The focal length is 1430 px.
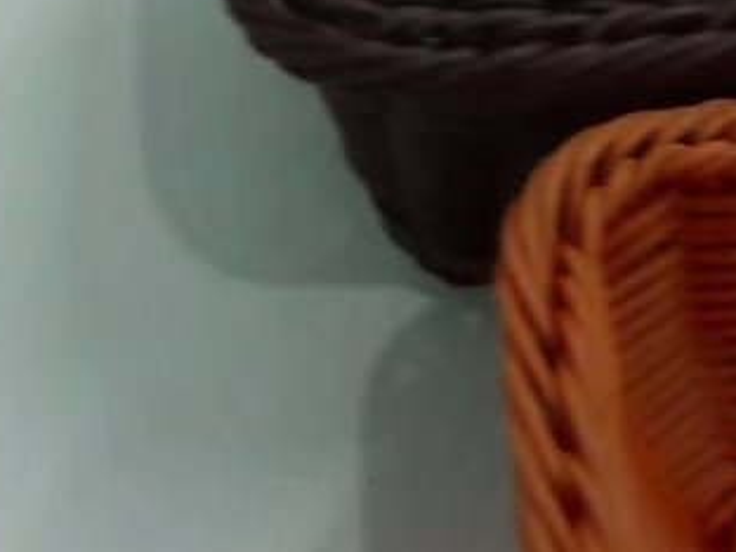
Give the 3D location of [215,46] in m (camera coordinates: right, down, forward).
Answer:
(-0.050, -0.076, 0.468)

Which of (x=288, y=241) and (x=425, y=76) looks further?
(x=288, y=241)

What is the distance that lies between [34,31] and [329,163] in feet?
0.398

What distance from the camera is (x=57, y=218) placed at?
424mm

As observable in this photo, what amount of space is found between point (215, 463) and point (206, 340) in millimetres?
39

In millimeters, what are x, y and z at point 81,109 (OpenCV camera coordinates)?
(-91, -53, 453)

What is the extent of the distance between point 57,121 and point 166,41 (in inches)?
1.88

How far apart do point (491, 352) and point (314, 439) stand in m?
0.053

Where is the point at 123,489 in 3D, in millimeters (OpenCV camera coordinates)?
(-63, 55, 369)

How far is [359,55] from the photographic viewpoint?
308 mm

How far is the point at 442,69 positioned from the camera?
30.4 centimetres

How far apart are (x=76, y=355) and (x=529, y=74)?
16.0 centimetres

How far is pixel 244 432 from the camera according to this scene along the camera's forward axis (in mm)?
377

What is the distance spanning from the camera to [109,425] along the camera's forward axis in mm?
380

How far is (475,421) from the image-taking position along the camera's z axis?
1.230ft

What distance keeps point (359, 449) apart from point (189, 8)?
183 millimetres

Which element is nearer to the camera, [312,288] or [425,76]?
[425,76]

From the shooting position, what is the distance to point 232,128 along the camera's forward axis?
444mm

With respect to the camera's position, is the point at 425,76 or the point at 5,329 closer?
the point at 425,76

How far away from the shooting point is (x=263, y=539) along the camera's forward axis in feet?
1.176

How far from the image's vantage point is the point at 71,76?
0.463 m
